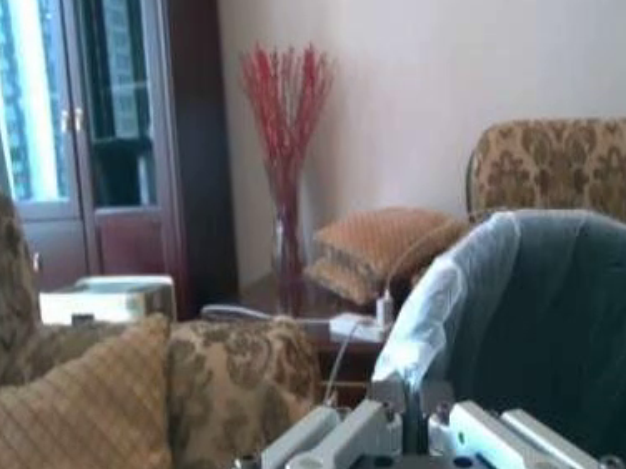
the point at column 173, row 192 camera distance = 2.26 metres
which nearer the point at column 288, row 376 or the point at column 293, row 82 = the point at column 288, row 376
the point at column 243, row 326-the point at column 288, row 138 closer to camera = the point at column 243, row 326
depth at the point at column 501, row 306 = 0.26 metres
